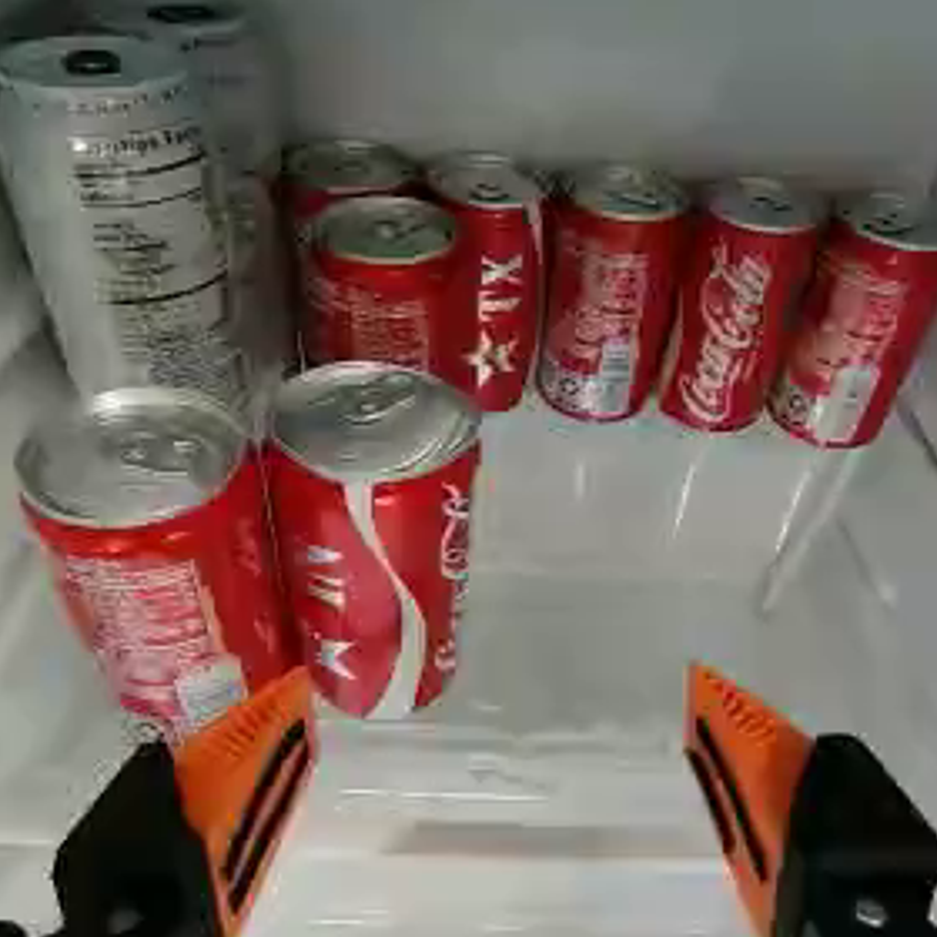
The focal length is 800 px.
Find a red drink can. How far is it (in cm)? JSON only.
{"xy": [620, 215], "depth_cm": 32.0}
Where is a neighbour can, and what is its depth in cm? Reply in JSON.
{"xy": [145, 500], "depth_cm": 19.3}
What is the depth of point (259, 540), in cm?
22.0
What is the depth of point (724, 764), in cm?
16.5
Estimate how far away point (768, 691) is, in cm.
47.0
